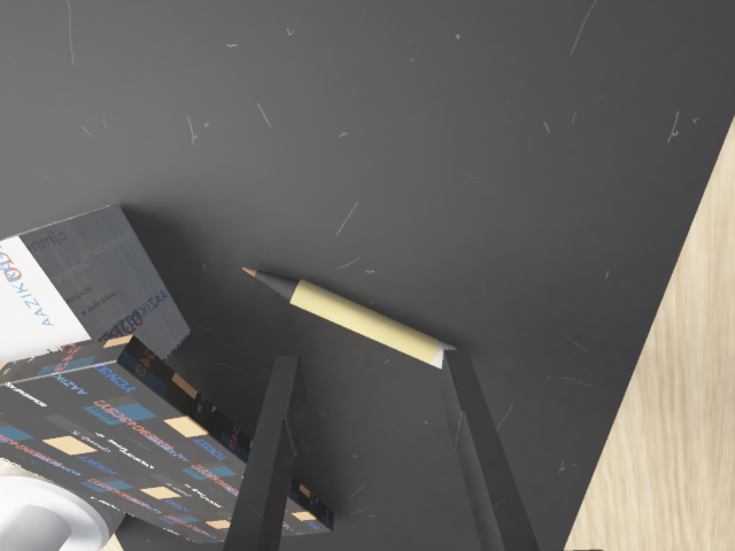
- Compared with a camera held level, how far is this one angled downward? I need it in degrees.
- 65°
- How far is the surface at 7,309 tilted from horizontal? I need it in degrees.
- 0°
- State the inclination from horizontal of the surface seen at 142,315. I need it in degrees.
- 90°
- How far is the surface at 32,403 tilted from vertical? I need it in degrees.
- 74°
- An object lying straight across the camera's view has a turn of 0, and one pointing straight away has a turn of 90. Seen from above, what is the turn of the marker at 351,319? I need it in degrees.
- 25°
